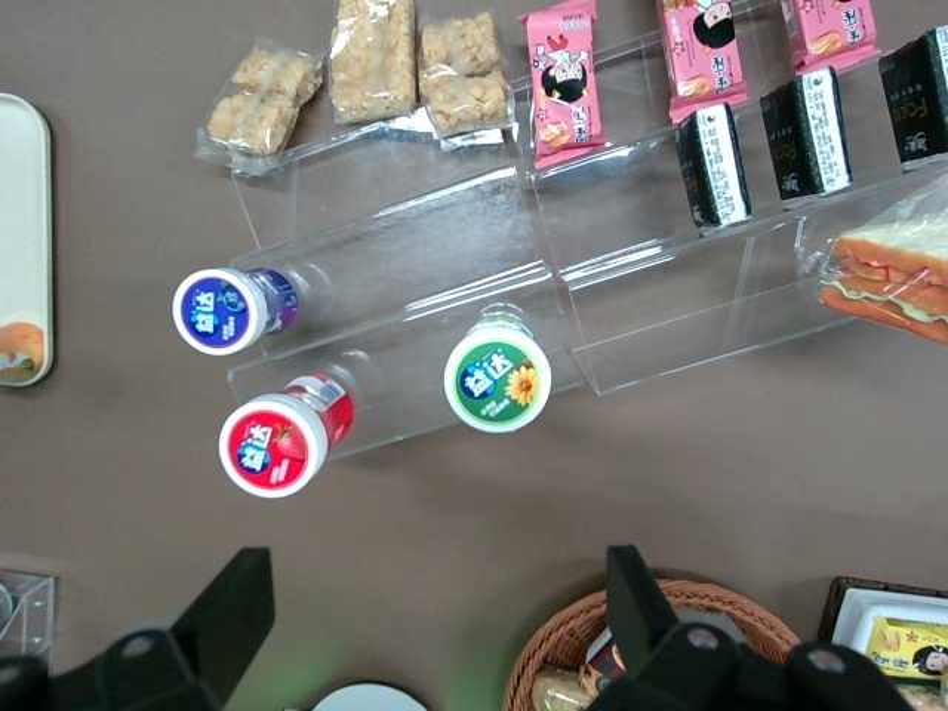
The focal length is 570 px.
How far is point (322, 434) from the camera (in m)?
0.312
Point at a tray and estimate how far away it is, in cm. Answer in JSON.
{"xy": [21, 222], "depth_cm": 52.9}
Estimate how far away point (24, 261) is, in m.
0.534
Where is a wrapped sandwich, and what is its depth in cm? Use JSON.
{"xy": [890, 274], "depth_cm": 31.0}
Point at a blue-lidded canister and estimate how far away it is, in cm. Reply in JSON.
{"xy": [222, 310], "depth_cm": 35.8}
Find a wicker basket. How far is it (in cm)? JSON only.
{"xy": [571, 653], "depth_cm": 53.0}
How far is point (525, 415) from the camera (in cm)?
29.5
